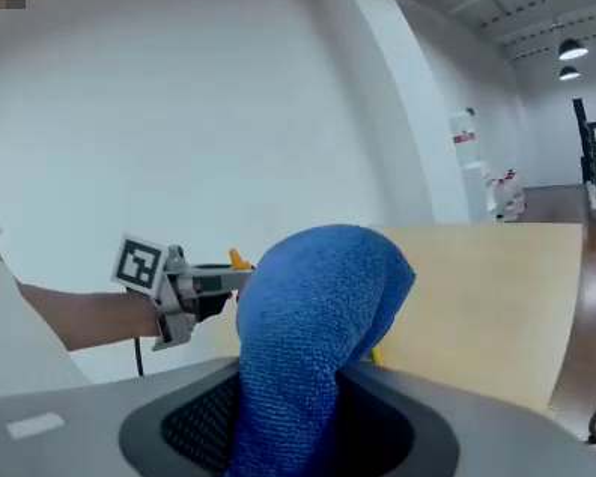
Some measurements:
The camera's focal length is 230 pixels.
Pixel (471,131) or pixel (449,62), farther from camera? Pixel (449,62)
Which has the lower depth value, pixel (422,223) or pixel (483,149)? Pixel (422,223)
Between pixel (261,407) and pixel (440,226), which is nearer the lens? Pixel (261,407)
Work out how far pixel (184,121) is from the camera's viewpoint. 0.84 m
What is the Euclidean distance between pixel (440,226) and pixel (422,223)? 0.45 m
